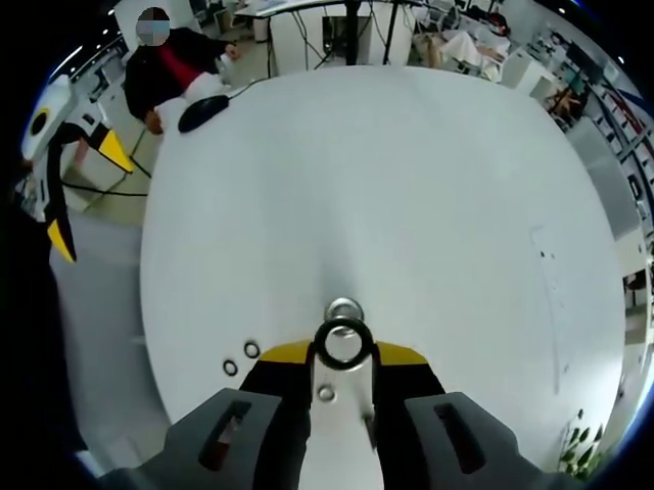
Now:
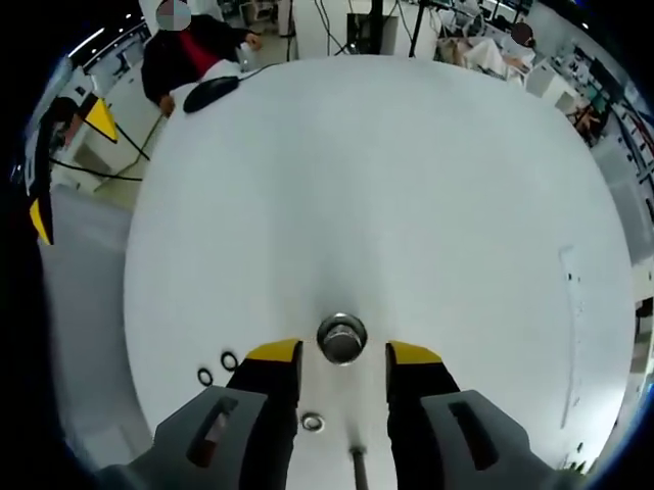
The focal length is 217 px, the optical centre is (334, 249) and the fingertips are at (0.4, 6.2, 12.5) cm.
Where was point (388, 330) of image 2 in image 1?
[381, 319]
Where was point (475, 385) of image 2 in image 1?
[462, 378]
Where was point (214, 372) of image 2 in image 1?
[238, 362]
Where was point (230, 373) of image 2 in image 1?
[251, 365]
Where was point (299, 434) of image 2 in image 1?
[316, 409]
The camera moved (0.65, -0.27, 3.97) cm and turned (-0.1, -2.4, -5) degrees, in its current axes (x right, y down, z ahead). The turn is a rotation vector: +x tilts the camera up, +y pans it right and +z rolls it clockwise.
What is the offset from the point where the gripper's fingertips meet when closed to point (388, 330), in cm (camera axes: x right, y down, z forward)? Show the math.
In image 1: (381, 319)
Lens distortion: too large to triangulate
Depth by eye ≈ 15.7 cm
Right of the camera ≈ 4.2 cm
Down from the camera ≈ 6.3 cm
Offset = (right, down, depth) − fingertips = (4.2, 6.3, 15.7) − (0.4, 6.2, 12.5) = (3.8, 0.1, 3.2) cm
Between the fingers? no
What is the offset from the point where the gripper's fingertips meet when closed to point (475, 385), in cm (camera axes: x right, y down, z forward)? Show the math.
In image 1: (462, 378)
Lens distortion: too large to triangulate
Depth by eye ≈ 13.5 cm
Right of the camera ≈ 12.7 cm
Down from the camera ≈ 12.2 cm
Offset = (right, down, depth) − fingertips = (12.7, 12.2, 13.5) − (0.4, 6.2, 12.5) = (12.3, 6.0, 1.0) cm
Between the fingers? no
